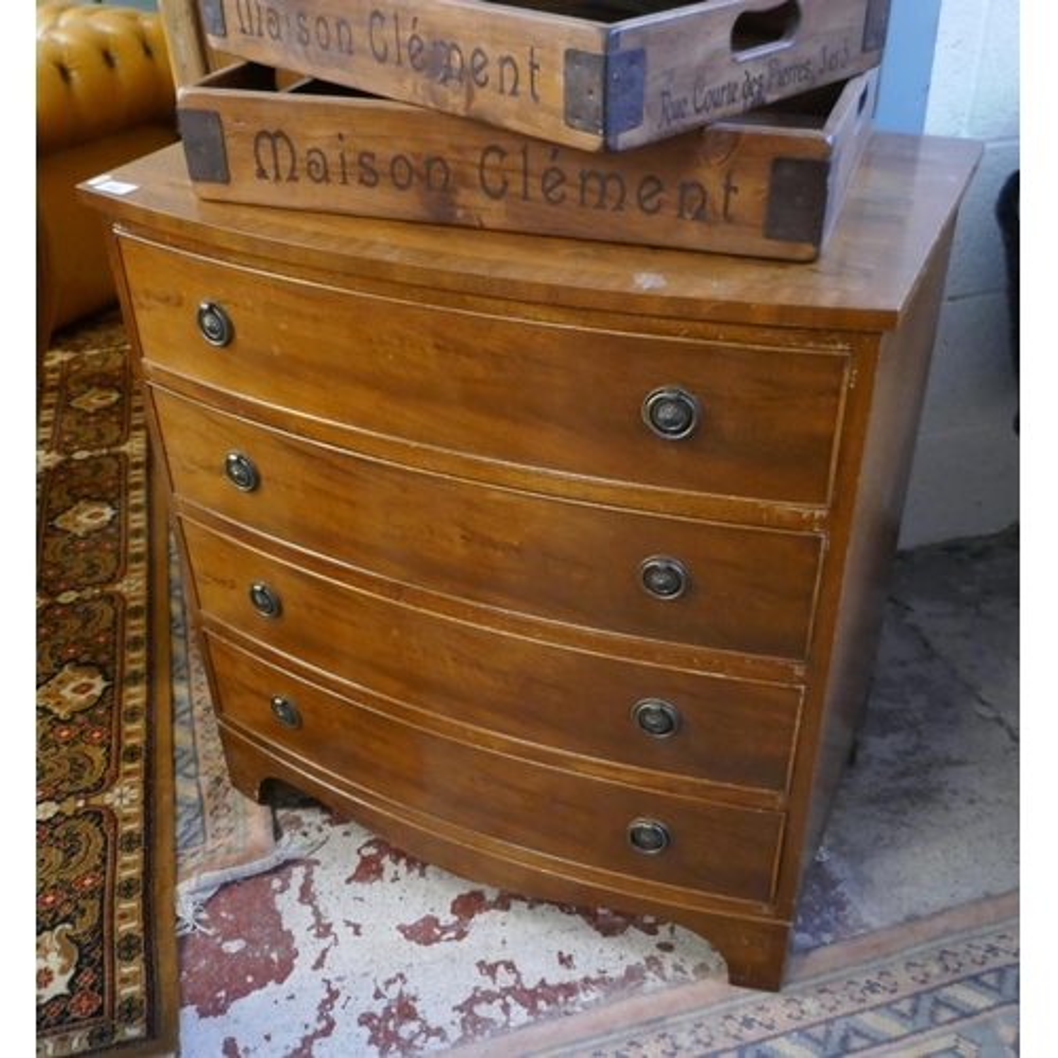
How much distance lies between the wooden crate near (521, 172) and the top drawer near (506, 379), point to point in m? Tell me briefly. Around 0.18 metres.
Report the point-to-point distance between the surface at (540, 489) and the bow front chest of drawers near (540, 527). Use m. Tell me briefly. Approximately 0.04 metres.
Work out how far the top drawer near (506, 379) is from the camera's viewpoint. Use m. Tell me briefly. Estimated at 1.49 metres.
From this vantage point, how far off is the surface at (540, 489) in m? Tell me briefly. I'd say 1.53 metres.
